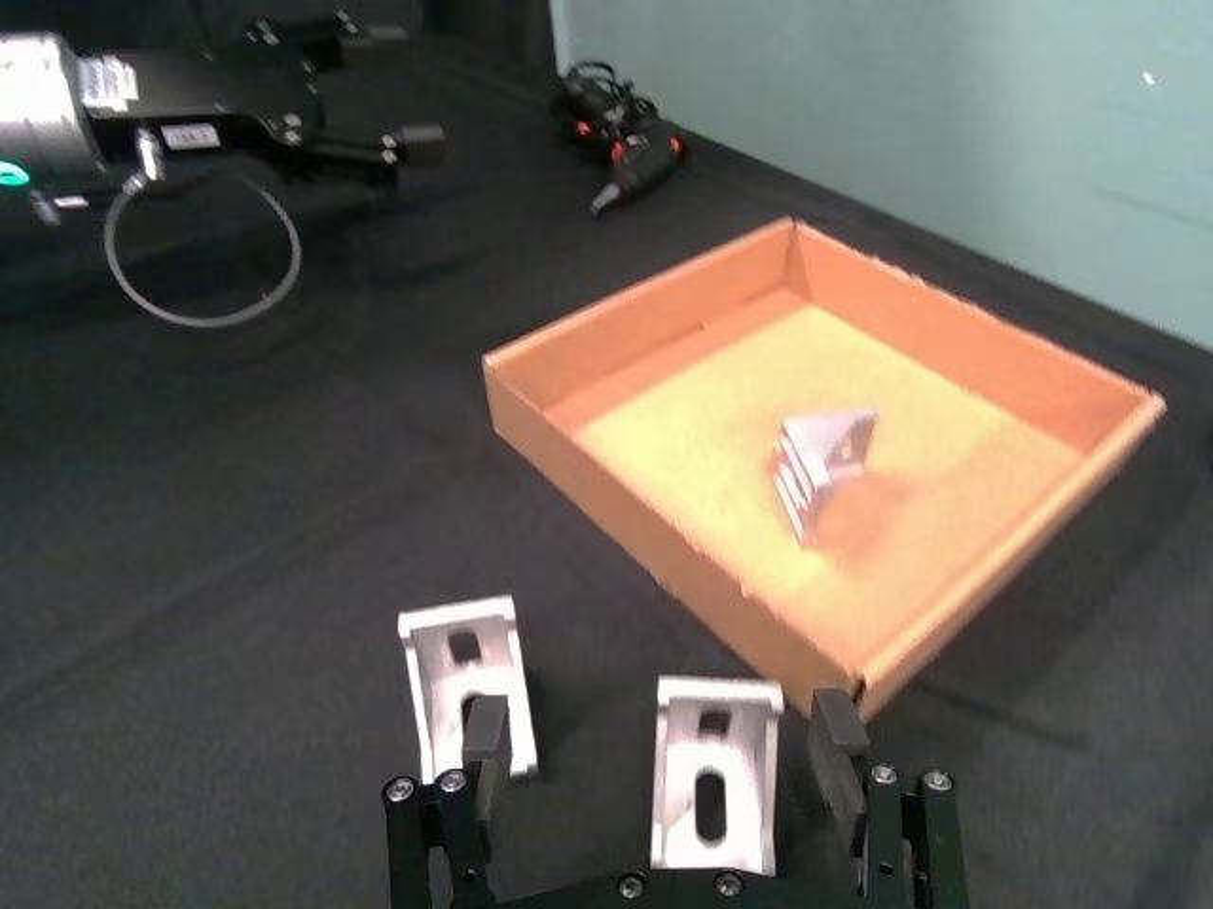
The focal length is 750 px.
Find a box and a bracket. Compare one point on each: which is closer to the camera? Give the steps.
Box: pixel (647, 402), depth ≈ 36.3 cm
Bracket: pixel (461, 644), depth ≈ 24.4 cm
Comparison: 24.4 < 36.3
Answer: bracket
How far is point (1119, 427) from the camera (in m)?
0.324
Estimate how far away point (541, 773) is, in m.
0.235
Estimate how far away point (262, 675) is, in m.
0.259
